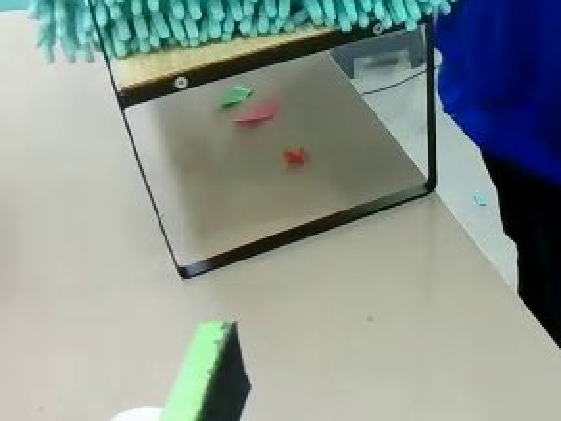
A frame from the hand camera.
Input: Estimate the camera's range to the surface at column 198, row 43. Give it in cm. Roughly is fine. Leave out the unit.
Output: 43
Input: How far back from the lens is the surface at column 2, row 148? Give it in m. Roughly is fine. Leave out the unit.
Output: 0.67
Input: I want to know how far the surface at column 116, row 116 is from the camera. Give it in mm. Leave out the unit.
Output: 685
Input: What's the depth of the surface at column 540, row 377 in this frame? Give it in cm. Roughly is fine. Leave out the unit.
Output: 40
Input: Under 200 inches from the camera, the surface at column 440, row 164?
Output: Yep
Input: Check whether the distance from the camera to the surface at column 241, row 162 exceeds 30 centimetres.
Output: Yep
